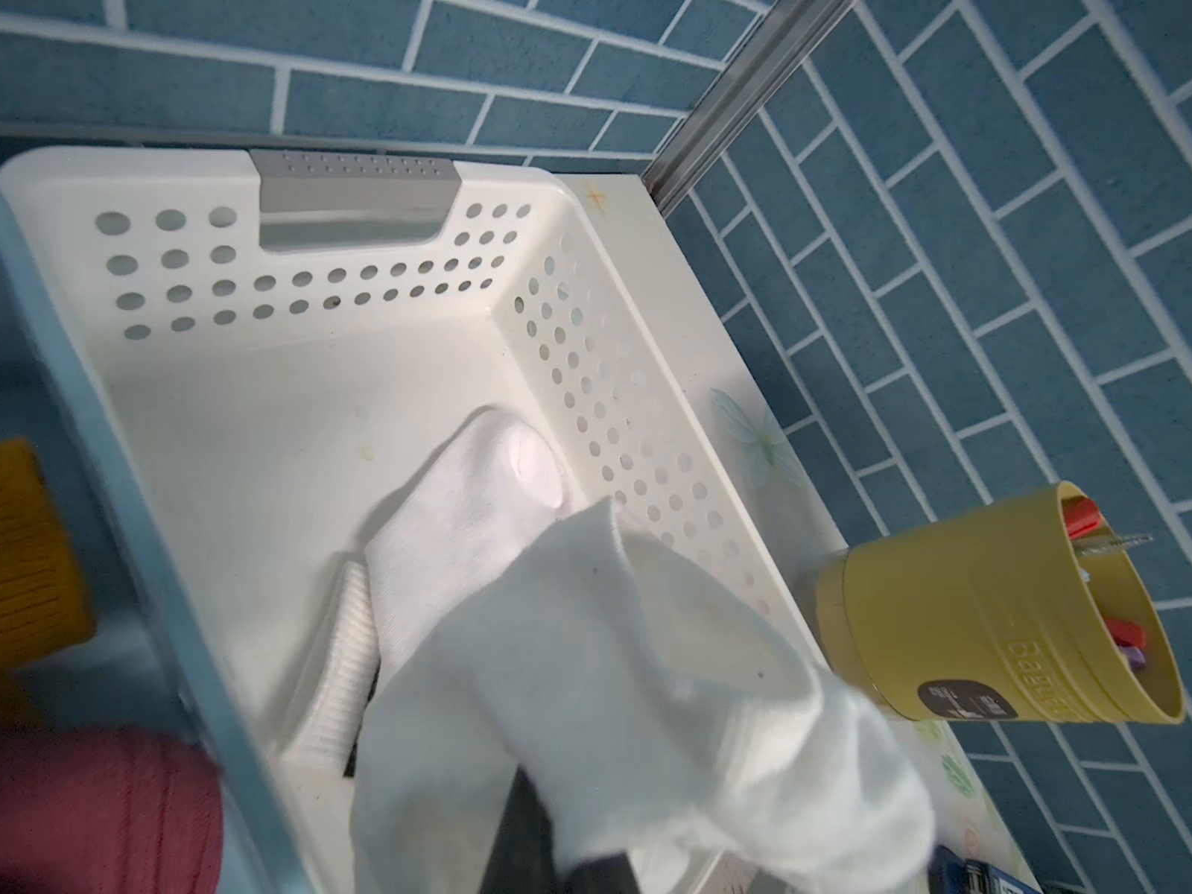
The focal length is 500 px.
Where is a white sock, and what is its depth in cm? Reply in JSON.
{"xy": [490, 495], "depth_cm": 25.6}
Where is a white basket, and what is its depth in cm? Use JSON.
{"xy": [281, 417], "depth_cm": 21.6}
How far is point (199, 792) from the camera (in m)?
0.142
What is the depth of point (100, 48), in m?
0.189
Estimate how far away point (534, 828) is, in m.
0.069
